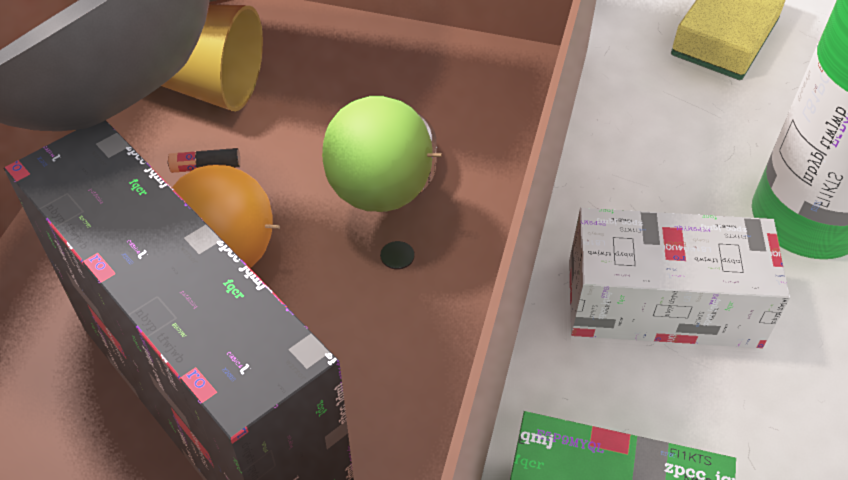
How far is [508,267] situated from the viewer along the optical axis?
42.9 centimetres

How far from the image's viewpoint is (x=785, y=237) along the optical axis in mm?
709

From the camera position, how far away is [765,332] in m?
0.645

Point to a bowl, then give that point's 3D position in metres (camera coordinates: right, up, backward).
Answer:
[95,61], at (-0.171, 0.093, -0.489)

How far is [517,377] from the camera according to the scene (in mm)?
645

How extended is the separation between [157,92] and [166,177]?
10.2 cm

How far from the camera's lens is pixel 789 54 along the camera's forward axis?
33.78 inches

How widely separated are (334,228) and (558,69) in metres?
0.267

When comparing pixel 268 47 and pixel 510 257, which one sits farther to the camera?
pixel 268 47

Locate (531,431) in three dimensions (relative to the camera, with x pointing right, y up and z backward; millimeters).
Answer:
(61, -109, -537)

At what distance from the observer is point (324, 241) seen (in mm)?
715

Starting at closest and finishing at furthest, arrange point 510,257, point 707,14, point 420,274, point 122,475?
point 510,257 → point 122,475 → point 420,274 → point 707,14

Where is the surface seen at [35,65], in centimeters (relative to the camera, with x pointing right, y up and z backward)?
(-19.8, 8.9, -47.9)

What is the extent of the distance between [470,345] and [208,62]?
0.306 metres

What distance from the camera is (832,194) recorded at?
0.658 m

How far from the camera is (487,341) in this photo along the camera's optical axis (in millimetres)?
404

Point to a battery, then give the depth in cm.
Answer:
(203, 159), 67.8 cm

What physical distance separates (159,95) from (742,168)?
49.5 centimetres

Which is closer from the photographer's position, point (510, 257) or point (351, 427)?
point (510, 257)
